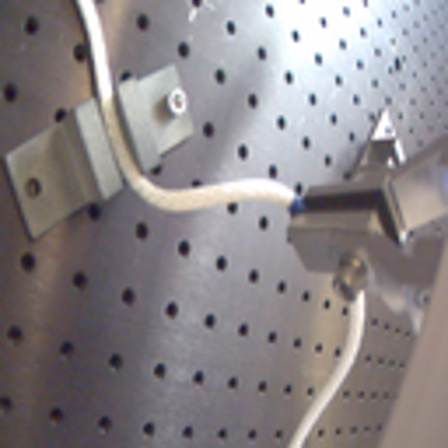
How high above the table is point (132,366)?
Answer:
0.0 centimeters.
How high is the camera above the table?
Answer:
16.4 centimeters.
